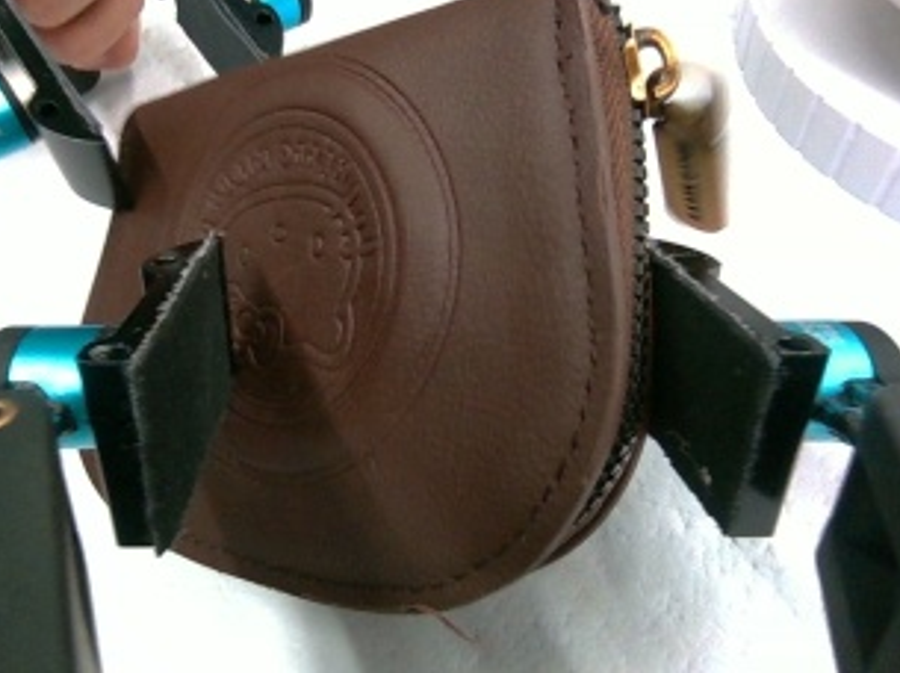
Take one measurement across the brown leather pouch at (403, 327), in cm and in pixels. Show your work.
Actual span ≈ 7.5 cm
Endpoints: (315, 50), (489, 592)
Span in pixels = √((489 - 315)² + (592 - 50)²) = 569 px
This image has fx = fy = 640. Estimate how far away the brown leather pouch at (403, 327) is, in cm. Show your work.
Depth = focal length · actual span / span in pixels = 640 · 7.5 / 569 = 8.4 cm
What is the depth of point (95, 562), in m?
0.129
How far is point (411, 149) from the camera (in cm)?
7.9
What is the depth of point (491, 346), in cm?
7.3
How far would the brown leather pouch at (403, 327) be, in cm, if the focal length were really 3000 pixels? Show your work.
Depth = focal length · actual span / span in pixels = 3000 · 7.5 / 569 = 39.5 cm
